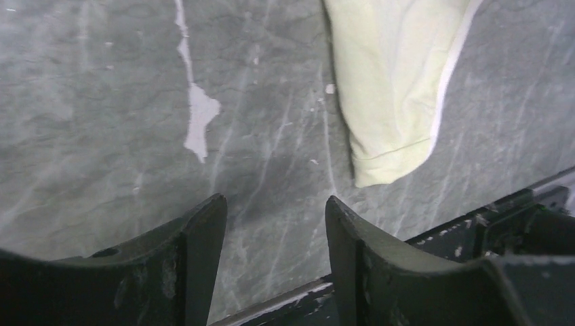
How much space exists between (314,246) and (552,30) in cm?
33.1

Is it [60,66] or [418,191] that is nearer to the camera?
[60,66]

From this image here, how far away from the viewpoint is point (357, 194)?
21.5 centimetres

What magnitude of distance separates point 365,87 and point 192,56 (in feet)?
0.33

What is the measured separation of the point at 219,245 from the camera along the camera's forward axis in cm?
13.1

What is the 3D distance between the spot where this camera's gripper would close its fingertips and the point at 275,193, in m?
0.03

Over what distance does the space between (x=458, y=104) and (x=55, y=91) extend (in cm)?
27.4

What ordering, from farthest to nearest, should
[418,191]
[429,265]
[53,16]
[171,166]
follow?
[418,191] → [171,166] → [53,16] → [429,265]

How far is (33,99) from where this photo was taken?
0.379 feet

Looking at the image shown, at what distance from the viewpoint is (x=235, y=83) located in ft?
0.50

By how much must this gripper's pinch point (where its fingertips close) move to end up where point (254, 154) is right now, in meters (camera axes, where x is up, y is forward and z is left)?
(0.023, 0.018, 0.012)

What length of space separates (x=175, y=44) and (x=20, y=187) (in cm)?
8.9

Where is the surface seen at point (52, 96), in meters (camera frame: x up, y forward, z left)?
(0.028, 0.118, 0.096)

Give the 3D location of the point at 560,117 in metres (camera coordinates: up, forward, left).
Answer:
(0.058, 0.350, -0.331)

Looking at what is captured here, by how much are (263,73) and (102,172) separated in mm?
93

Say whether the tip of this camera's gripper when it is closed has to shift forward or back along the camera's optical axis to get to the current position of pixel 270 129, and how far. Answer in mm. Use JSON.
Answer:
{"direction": "forward", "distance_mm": 20}

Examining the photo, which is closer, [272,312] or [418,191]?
[272,312]

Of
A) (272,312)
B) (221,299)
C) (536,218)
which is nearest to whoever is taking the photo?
(221,299)

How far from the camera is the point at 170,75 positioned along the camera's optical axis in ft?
0.45

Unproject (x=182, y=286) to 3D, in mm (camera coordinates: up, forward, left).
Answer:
(-36, 85, 30)

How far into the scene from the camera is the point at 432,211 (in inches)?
10.42

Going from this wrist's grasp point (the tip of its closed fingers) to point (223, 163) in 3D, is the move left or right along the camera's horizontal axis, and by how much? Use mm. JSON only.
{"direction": "left", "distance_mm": 28}

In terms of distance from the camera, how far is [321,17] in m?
0.17

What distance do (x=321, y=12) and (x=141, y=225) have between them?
152 millimetres

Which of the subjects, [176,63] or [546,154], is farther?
[546,154]

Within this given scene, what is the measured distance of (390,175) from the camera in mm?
195

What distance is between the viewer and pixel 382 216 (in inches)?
9.19
